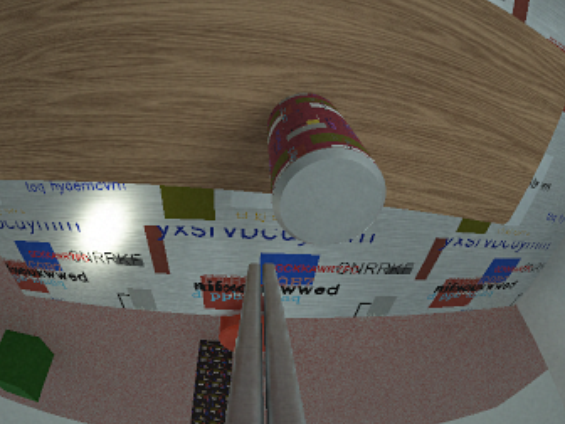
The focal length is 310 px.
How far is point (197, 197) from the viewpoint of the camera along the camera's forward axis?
12.02 inches

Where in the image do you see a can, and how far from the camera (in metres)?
(320, 172), 0.158 metres

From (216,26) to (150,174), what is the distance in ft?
0.503

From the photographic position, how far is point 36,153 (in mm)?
253

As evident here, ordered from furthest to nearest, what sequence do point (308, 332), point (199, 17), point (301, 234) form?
point (308, 332)
point (199, 17)
point (301, 234)

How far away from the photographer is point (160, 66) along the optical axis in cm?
22.5

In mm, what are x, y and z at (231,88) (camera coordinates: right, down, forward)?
(-41, -104, 244)

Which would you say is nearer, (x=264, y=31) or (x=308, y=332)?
(x=264, y=31)

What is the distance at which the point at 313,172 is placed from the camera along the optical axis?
15.8 centimetres

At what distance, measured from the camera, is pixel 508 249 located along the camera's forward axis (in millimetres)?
386

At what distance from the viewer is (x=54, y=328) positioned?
1.562 meters

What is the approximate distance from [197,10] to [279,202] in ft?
0.556

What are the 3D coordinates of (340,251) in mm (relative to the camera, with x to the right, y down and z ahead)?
(69, 46, 362)

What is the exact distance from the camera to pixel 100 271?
360mm

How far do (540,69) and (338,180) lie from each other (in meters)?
0.294

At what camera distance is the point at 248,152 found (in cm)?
28.0

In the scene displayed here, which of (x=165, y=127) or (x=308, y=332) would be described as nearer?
(x=165, y=127)

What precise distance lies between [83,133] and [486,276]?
57.5 centimetres
